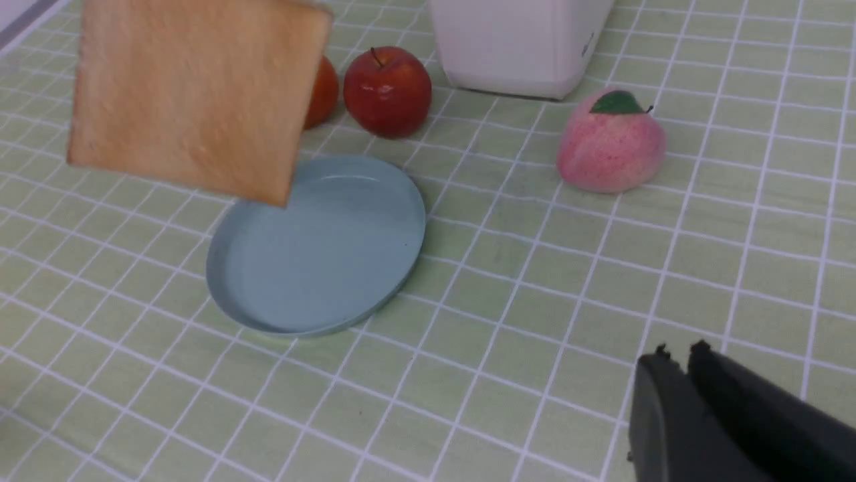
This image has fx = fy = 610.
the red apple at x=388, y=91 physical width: 8.0 cm
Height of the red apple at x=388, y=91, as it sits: 7.0 cm
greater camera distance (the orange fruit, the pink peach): the orange fruit
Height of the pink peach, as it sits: 7.9 cm
